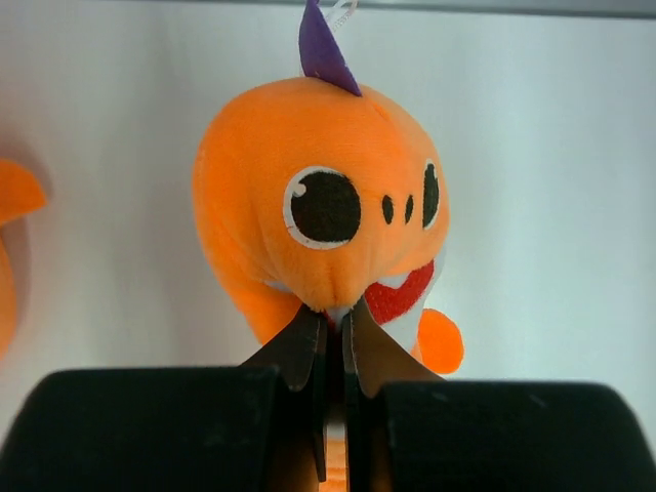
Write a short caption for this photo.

Robot gripper grasping an orange plush toy

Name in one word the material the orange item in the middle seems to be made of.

Fabric

For the orange shark toy at pixel (318, 206) and pixel (574, 294), which is farther from the camera?

pixel (574, 294)

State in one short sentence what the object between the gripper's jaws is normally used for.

It is a soft toy for playing with or cuddling.

